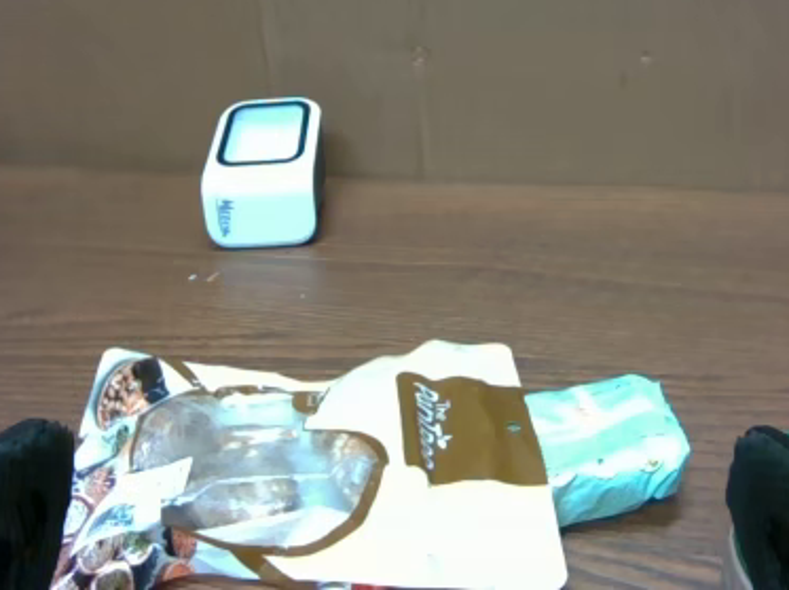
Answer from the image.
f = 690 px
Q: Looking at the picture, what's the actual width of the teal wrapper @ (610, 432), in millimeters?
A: 61 millimeters
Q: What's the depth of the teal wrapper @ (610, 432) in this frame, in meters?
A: 0.307 meters
